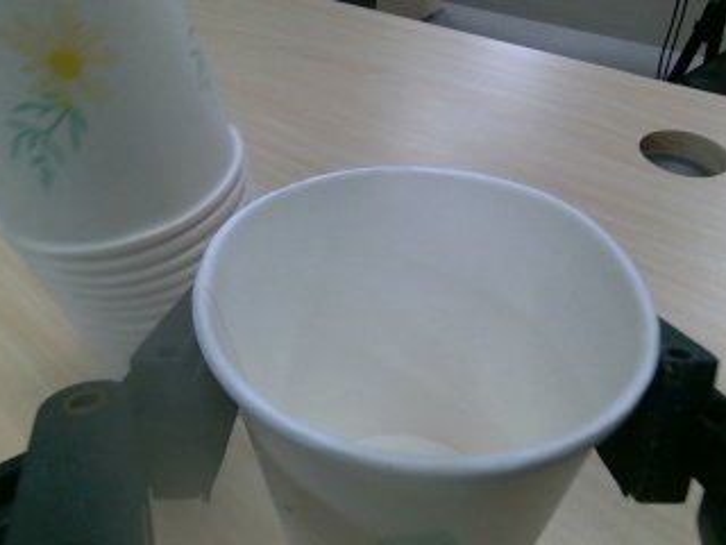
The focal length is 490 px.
As the crow flies, the spot at pixel x=78, y=235 to the stacked cups at x=87, y=126 is 29 millimeters.
The scene depth at the spot at pixel x=252, y=139 is 336 millimeters.
The distance between the lens and the spot at pixel x=380, y=264 is 108 millimeters.
Relative to the camera, the stacked cups at x=87, y=126 sit at a depth of 108 millimeters.
The scene depth at the spot at pixel x=78, y=235 is 122 millimeters.
